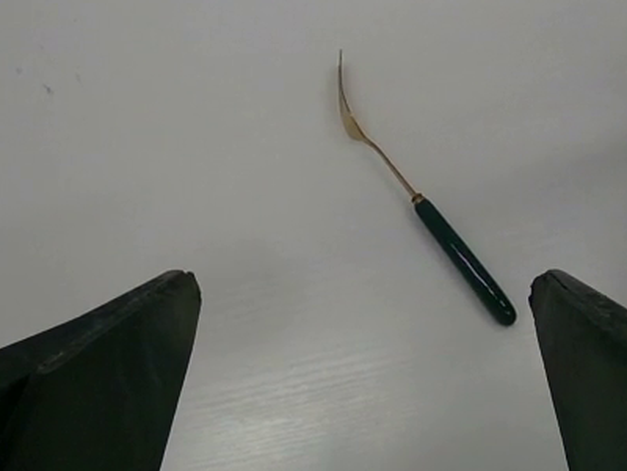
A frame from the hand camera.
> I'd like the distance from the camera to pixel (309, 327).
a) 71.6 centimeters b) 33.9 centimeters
b
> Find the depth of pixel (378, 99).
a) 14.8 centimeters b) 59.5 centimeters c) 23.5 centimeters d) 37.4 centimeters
d
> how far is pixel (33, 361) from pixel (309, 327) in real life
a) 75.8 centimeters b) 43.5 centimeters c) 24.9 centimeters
c
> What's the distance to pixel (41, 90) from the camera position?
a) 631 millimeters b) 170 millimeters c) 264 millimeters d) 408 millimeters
d
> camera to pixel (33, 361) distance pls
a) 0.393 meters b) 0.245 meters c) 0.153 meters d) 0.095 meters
d
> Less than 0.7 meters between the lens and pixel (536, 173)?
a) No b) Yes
b
